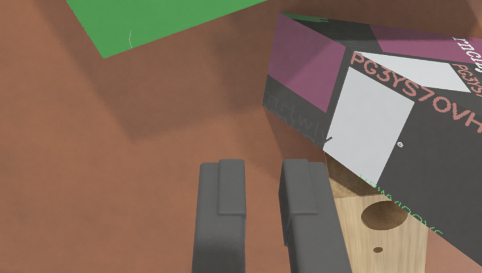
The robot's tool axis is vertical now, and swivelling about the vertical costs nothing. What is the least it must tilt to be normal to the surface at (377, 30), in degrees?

Roughly 90°.

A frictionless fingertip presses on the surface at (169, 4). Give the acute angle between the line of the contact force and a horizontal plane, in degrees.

Roughly 90°.

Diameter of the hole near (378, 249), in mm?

Roughly 6 millimeters.

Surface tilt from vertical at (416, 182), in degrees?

Roughly 43°.

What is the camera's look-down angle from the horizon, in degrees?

Roughly 52°.

